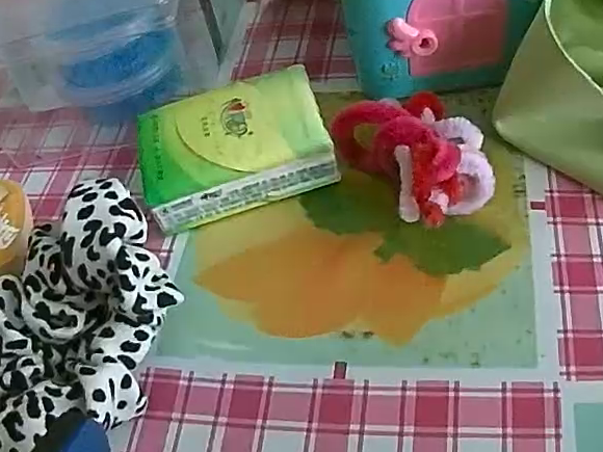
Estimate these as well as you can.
Would you mind estimating how wide the green tissue pack is? 6.2 cm
I'd like the distance from the camera to the green tissue pack. 20.3 cm
